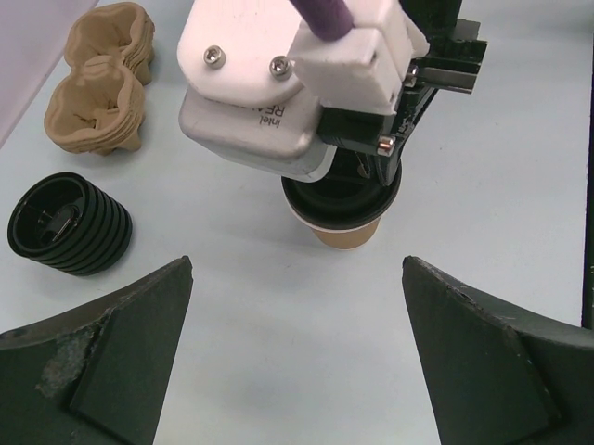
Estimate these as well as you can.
Question: Of the spot at 161,207 and the spot at 315,332, which one is farther from the camera?
a. the spot at 315,332
b. the spot at 161,207
Answer: b

Question: Which has the larger depth value, the spot at 331,41 or the spot at 55,170?
a. the spot at 55,170
b. the spot at 331,41
Answer: a

Question: Depth of the spot at 273,229 from the viewer?
a. 9.3 inches
b. 23.4 inches
c. 14.8 inches
Answer: c

Question: Length of the straight line joining the spot at 55,170 and the spot at 14,315?
a. 7.2 inches
b. 34.5 inches
c. 15.7 inches
d. 3.3 inches
Answer: a

